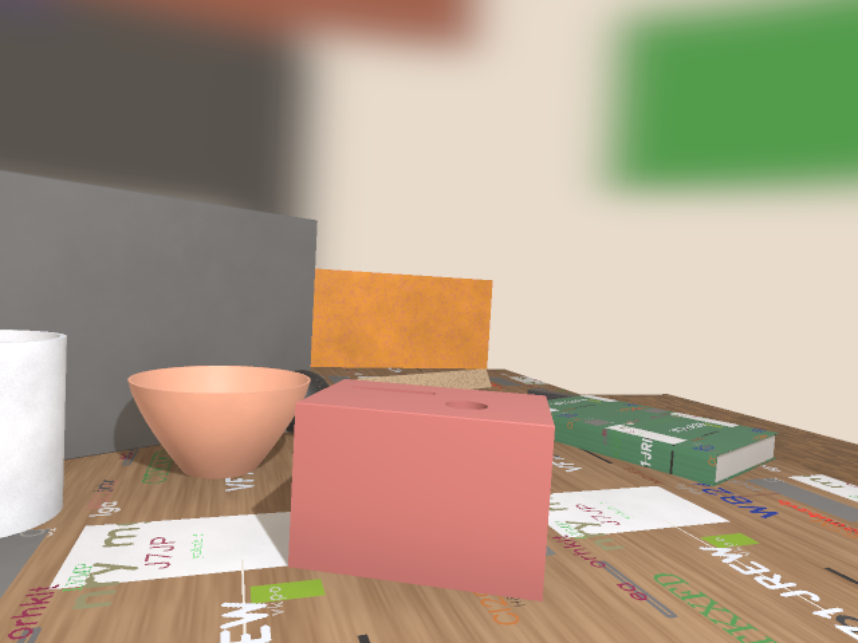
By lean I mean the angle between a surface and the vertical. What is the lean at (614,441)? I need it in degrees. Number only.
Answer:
0
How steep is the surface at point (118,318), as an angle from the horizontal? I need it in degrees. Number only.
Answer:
90
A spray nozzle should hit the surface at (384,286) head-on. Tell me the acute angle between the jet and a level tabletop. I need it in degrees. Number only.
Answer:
0
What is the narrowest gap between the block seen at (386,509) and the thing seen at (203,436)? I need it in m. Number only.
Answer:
0.053
